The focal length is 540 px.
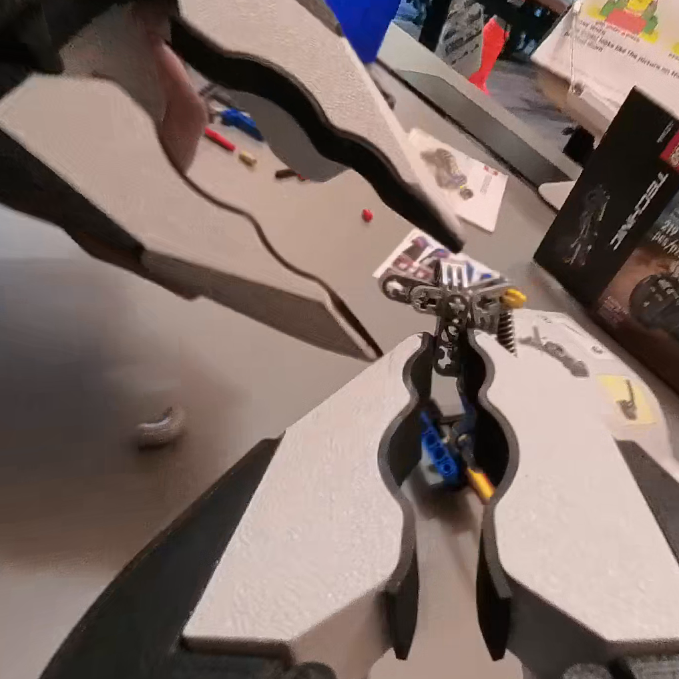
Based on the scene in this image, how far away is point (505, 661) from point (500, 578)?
147 mm

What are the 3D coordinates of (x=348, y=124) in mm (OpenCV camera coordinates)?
(5, -57, 153)

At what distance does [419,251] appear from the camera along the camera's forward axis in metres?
0.381

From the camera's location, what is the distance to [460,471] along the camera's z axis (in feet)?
0.704

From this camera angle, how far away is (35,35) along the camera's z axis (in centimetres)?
14.3

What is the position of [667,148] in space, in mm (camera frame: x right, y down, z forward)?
(211, -122, 319)

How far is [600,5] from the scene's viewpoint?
46.5 cm

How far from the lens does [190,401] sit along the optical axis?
0.771ft

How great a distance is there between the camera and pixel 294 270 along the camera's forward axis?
5.86 inches

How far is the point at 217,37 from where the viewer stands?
150 millimetres

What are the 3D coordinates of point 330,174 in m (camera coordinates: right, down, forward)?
(0.000, -0.055, 0.194)

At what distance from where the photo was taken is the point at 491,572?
68 millimetres

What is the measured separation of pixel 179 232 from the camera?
144 millimetres
